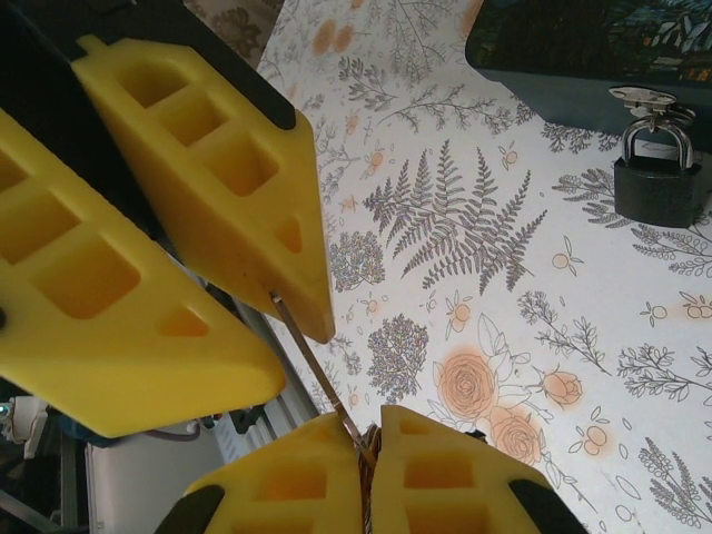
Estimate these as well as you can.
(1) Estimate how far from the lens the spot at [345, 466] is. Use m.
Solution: 0.068 metres
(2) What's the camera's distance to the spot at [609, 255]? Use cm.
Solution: 21.3 centimetres
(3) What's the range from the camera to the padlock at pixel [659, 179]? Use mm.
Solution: 178 millimetres
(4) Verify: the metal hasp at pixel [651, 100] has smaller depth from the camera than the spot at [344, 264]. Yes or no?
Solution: yes
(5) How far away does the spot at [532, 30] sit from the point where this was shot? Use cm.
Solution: 18.2 centimetres
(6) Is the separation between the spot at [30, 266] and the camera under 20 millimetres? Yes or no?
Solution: no
